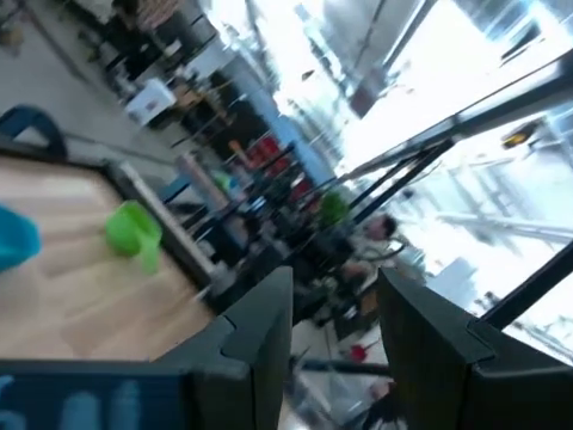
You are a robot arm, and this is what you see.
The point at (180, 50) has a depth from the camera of 540 centimetres.
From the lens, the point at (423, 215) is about 512 centimetres away.
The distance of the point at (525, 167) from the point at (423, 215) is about 150 centimetres.
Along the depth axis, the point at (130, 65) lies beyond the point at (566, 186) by 194 centimetres.
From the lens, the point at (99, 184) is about 73 centimetres away.
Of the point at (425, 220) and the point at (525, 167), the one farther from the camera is the point at (425, 220).
